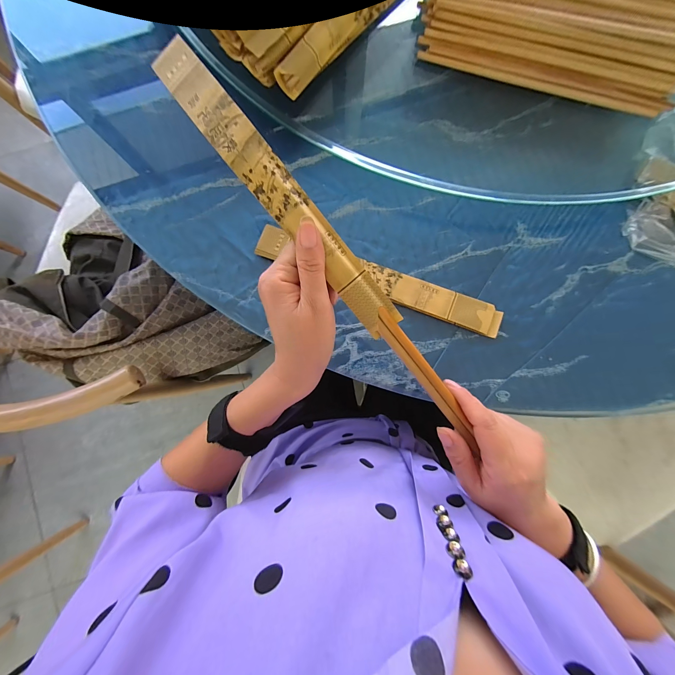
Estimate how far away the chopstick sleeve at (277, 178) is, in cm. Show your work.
Edge pixels: (169, 42), (396, 322)
True size: about 26.2 cm
Size in the image = sqrt((396 - 169)^2 + (322 - 42)^2) = 360 px
Focal length: about 290 px
Depth = focal length * true size / size in the image = 290 * 26.2 / 360 = 21.1 cm
